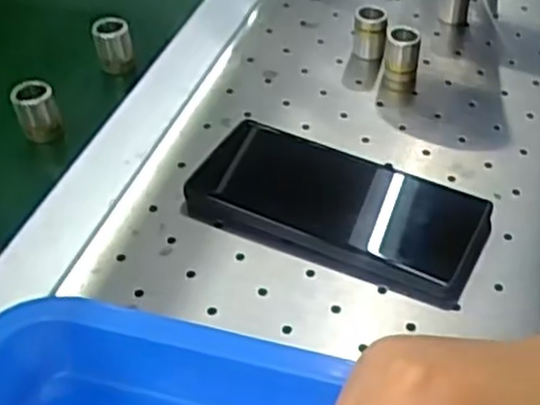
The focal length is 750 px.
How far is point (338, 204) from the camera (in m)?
0.42
